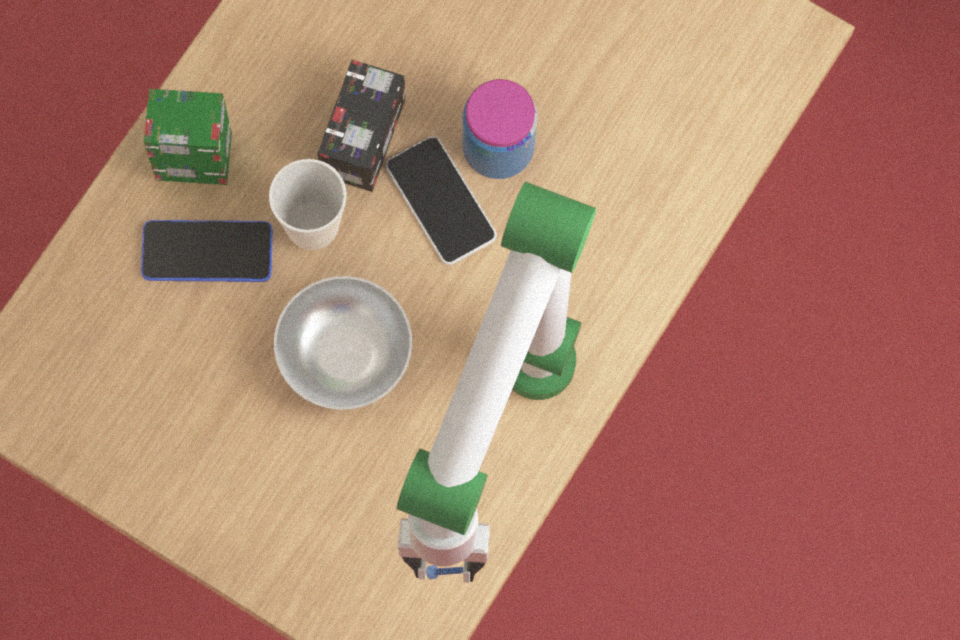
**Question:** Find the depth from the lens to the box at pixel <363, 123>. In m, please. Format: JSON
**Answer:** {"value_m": 3.05}

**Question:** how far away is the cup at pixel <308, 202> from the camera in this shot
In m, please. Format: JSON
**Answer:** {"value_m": 3.11}

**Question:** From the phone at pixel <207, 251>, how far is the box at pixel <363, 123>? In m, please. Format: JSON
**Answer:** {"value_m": 0.24}

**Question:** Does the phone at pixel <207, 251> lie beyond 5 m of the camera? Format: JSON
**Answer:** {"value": false}

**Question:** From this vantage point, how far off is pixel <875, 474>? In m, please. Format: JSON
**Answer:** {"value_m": 3.96}

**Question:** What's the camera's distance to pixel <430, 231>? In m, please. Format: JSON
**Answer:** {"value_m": 3.09}

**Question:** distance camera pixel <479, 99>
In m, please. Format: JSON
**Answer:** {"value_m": 3.02}

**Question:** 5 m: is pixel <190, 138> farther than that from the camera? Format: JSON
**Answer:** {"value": false}

